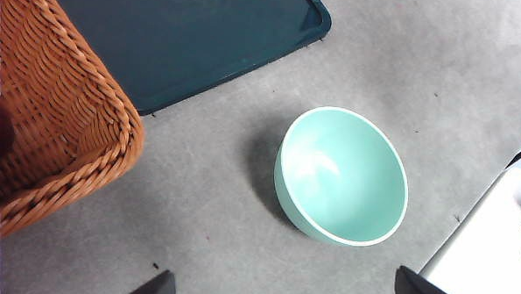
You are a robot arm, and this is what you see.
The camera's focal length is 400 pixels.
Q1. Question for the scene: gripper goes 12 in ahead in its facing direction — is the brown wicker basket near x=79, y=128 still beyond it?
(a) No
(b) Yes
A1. a

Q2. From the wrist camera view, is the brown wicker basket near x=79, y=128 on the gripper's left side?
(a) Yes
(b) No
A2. a

